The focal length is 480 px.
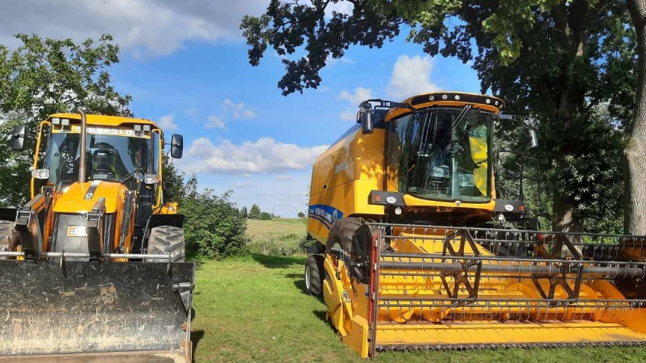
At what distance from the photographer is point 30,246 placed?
190 inches

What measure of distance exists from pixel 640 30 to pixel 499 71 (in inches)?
275

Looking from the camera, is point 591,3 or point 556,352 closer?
point 556,352

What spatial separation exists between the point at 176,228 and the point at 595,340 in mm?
5394

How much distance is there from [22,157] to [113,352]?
11170 millimetres

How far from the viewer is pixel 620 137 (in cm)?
1270

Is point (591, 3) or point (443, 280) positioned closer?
point (443, 280)

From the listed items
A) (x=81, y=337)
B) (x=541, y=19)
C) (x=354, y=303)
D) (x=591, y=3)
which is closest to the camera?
(x=81, y=337)

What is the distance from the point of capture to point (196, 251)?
18.4 metres

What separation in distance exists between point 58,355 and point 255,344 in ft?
6.75

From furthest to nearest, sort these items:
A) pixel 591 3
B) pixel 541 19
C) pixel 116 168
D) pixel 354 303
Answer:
pixel 541 19 > pixel 591 3 > pixel 116 168 > pixel 354 303

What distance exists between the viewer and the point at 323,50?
1768cm

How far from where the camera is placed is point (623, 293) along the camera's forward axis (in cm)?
616

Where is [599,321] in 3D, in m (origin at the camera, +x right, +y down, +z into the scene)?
(3.62, 1.83, 6.21)

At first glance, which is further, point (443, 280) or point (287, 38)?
point (287, 38)

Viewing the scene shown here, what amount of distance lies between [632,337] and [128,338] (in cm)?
571

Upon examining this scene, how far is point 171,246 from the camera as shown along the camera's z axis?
19.7 feet

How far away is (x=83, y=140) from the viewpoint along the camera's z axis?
5.39m

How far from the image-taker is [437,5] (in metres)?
11.8

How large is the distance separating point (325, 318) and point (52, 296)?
3.62 meters

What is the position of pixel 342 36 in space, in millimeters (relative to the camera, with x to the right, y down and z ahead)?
(711, -5258, 17553)

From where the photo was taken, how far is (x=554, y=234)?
243 inches

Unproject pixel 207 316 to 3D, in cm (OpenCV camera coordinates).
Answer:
(-170, 198, 710)
